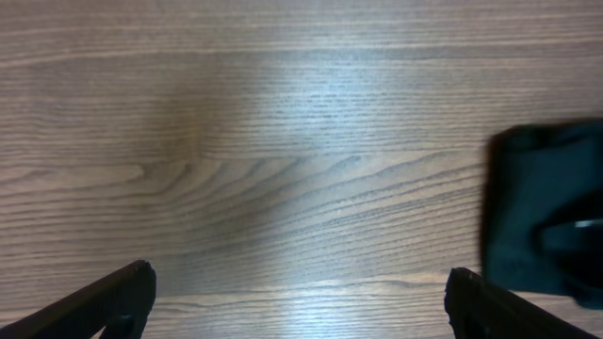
(1) How far away along the pointing direction is the black fabric @ (543, 205) from the gripper fingertips in centimeters? No need to be exact.
Solution: 17 cm
